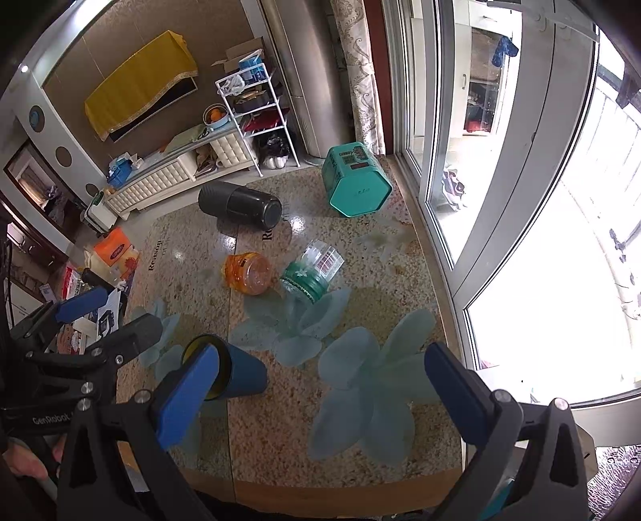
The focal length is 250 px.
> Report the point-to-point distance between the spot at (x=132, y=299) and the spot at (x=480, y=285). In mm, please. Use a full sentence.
The distance of the spot at (x=132, y=299) from the spot at (x=480, y=285) is about 1058 millimetres.
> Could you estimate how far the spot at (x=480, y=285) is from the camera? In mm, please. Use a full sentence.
Judging by eye, the spot at (x=480, y=285) is 739 millimetres from the camera.
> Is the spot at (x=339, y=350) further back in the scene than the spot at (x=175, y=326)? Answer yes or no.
No
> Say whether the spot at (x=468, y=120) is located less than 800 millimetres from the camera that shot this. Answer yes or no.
No
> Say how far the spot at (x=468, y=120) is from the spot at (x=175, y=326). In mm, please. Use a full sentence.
The actual distance between the spot at (x=468, y=120) and the spot at (x=175, y=326) is close to 2013 millimetres.
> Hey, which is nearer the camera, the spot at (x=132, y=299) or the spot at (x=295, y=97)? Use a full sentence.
Of the spot at (x=295, y=97) and the spot at (x=132, y=299), the one nearer the lens is the spot at (x=132, y=299).
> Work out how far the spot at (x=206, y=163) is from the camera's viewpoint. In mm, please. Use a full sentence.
The z-distance from the camera to the spot at (x=206, y=163) is 1866 millimetres.
